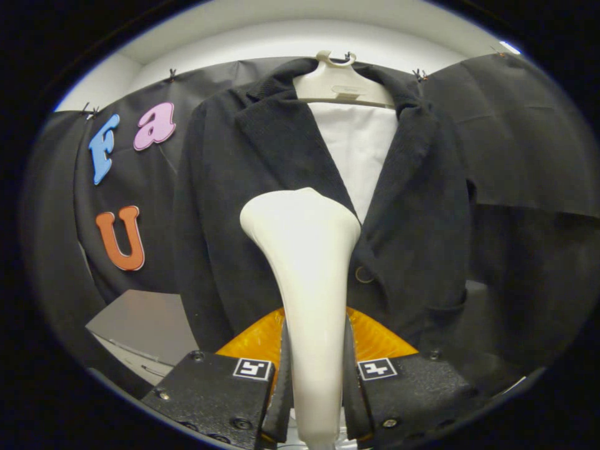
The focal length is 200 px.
Estimate the camera's range to the button @ (363,274). Use centimetres. 18.0 centimetres
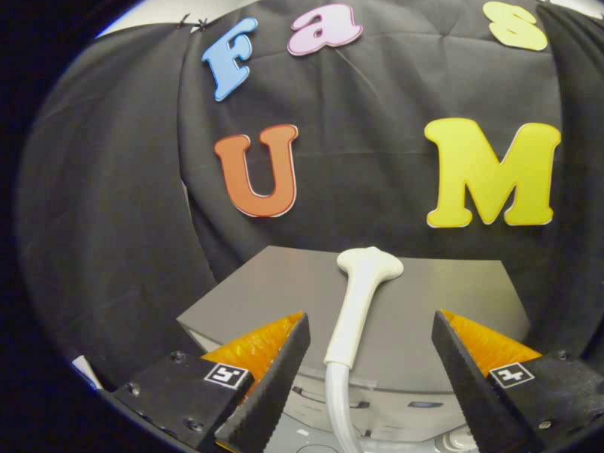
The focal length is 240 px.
Estimate the camera's range to the garment steamer @ (362,296). Use centimetres. 29.4 centimetres
